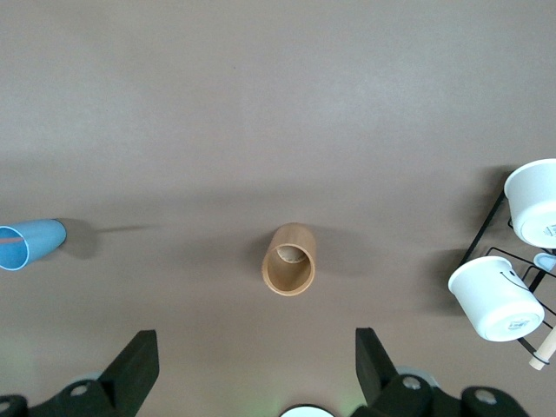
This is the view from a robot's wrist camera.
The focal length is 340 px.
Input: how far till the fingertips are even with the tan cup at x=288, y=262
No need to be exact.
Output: about 42 cm
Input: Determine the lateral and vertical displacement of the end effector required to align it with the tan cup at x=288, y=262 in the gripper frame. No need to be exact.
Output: 3 cm right and 8 cm down
